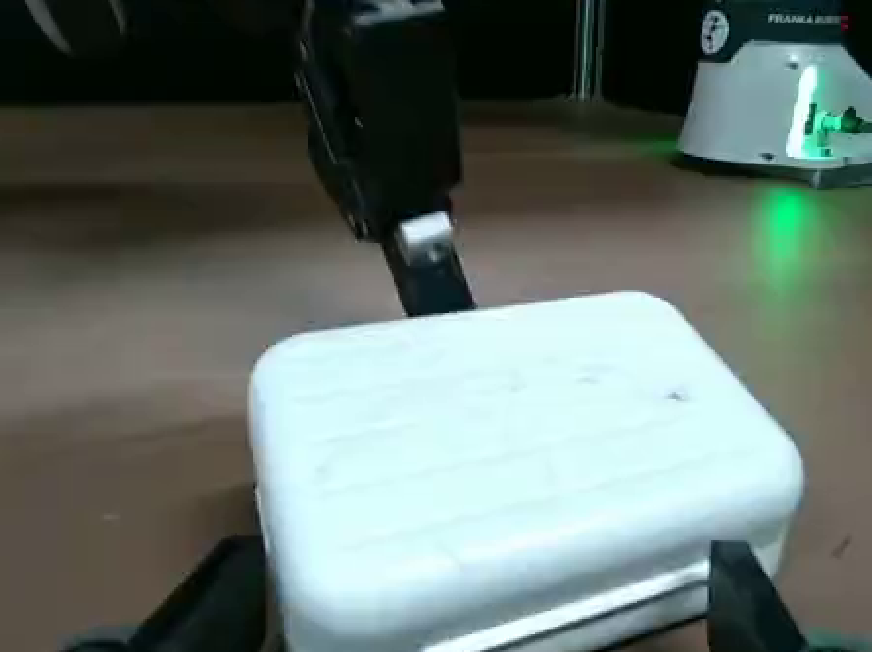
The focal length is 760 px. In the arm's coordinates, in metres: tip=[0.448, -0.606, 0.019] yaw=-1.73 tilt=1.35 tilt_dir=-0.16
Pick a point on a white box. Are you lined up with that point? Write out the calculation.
White box: at (498, 490)
Where the gripper would land, going straight down: (490, 546)
Offset right in the picture ≈ 0.003 m
Offset up in the picture ≈ -0.012 m, ignoring height (the point only appears above the landing spot because of the viewpoint)
Picture right, in the arm's axes = (cos(yaw), sin(yaw)) = (cos(-1.73), sin(-1.73)) = (-0.159, -0.987)
Picture up, in the arm's axes = (-sin(yaw), cos(yaw)) = (0.987, -0.159)
Move = offset right × picture right + offset up × picture up = 0.003 × (-0.159, -0.987) + (-0.012) × (0.987, -0.159) = (-0.012, -0.001) m
Target = tip + move = (0.448, -0.606) + (-0.012, -0.001) = (0.436, -0.607) m
Length of the move = √((-0.012)² + (-0.001)²) = 0.012 m
Lined up (within 0.02 m)? 0.012 < 0.02, so yes
